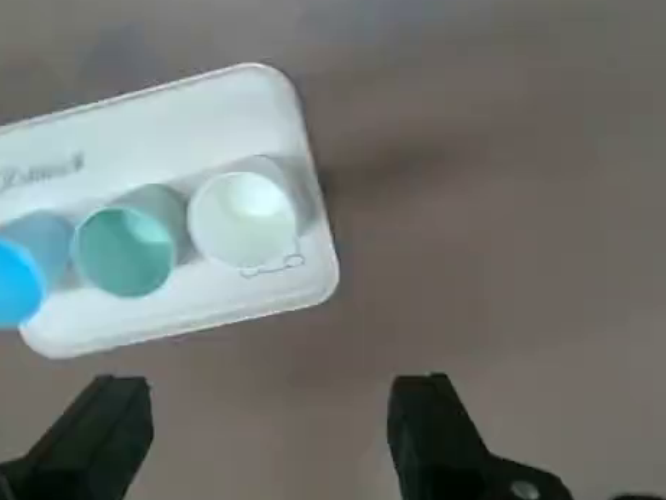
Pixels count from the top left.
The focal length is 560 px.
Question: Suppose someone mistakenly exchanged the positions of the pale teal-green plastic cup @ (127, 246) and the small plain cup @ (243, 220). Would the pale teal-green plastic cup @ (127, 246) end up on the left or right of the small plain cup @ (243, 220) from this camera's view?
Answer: right

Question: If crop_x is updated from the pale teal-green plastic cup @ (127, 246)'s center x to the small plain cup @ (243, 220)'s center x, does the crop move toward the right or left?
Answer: right

